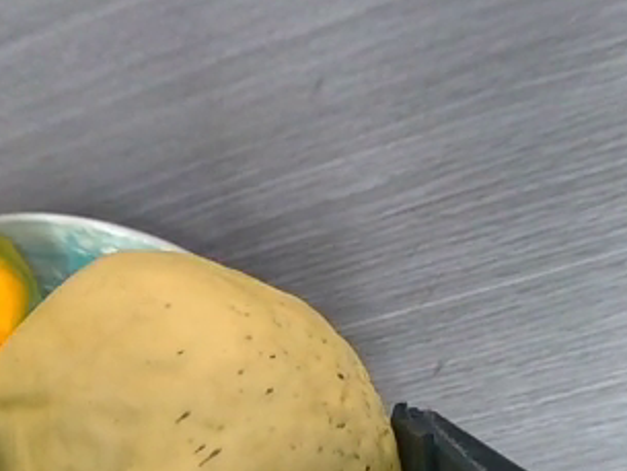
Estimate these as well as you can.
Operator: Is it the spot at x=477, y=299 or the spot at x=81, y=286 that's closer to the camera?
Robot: the spot at x=81, y=286
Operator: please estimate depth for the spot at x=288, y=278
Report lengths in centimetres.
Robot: 26.2 centimeters
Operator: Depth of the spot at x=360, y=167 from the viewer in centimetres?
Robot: 26.4 centimeters
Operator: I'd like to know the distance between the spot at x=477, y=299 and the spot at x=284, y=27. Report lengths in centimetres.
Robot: 10.7 centimeters
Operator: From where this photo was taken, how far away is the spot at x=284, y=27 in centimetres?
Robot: 27.2 centimeters
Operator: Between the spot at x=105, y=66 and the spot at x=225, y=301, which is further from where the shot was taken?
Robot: the spot at x=105, y=66
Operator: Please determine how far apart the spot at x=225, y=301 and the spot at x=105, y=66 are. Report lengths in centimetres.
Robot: 17.3 centimeters
